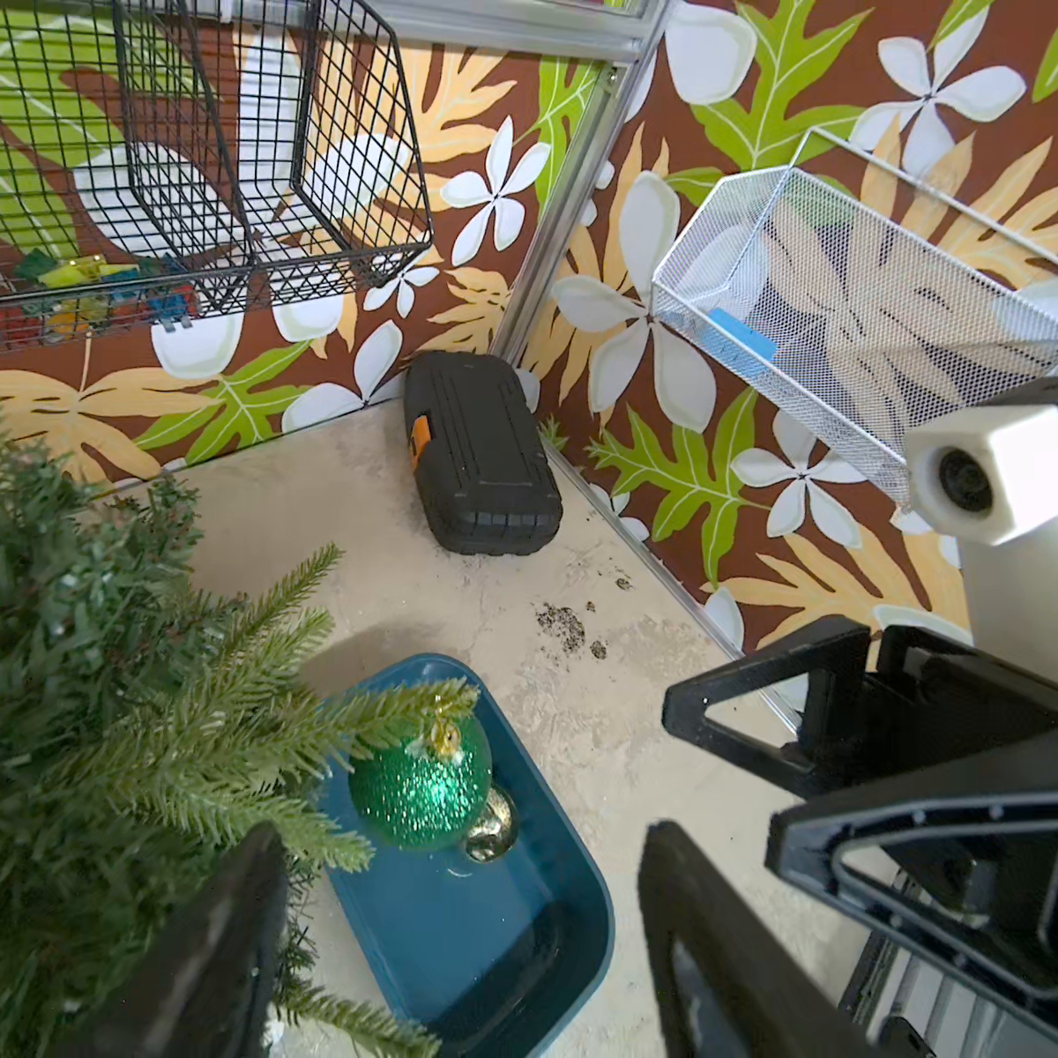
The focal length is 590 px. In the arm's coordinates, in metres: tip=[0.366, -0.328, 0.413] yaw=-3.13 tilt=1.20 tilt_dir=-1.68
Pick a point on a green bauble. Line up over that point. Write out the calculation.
Green bauble: pixel (420, 787)
Going straight down, the gripper lands at: (321, 980)
Offset right in the image ≈ 0.019 m
Offset up in the image ≈ 0.048 m
Image right, in the arm's axes = (cos(yaw), sin(yaw)) = (cos(-3.13), sin(-3.13)) = (-1.000, -0.012)
Image up, in the arm's axes = (-sin(yaw), cos(yaw)) = (0.012, -1.000)
Move = offset right * image right + offset up * image up = 0.019 * (-1.000, -0.012) + 0.048 * (0.012, -1.000) = (-0.018, -0.048) m
Goal = tip + move = (0.366, -0.328) + (-0.018, -0.048) = (0.348, -0.376) m
Length of the move = sqrt((-0.018)^2 + (-0.048)^2) = 0.051 m
Already lined up (within 0.02 m)? 0.051 >= 0.02, so no
